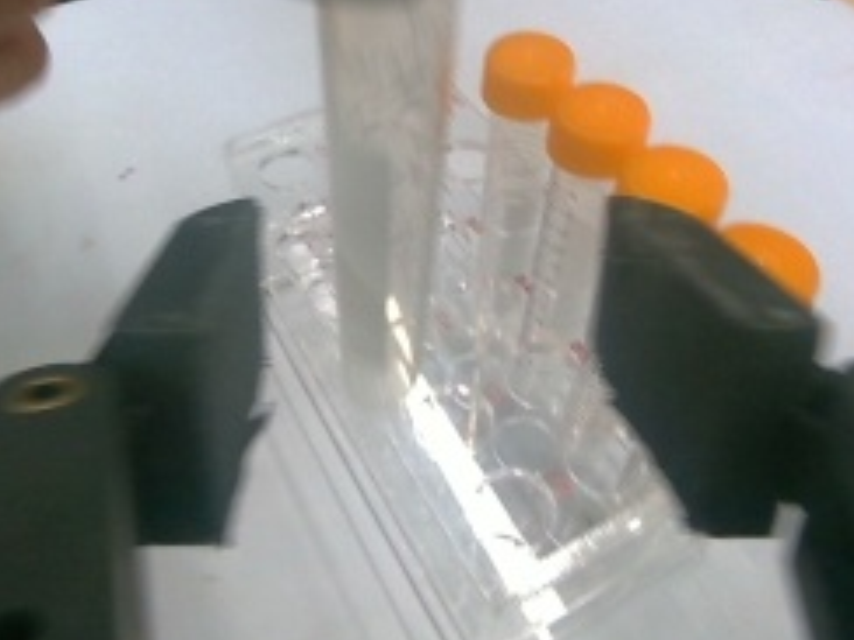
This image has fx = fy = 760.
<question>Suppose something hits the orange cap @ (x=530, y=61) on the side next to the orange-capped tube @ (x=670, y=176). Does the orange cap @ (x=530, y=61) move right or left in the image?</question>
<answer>left</answer>
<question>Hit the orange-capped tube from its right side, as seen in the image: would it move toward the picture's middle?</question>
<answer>yes</answer>
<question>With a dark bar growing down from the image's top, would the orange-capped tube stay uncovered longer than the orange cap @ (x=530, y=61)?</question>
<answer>yes</answer>
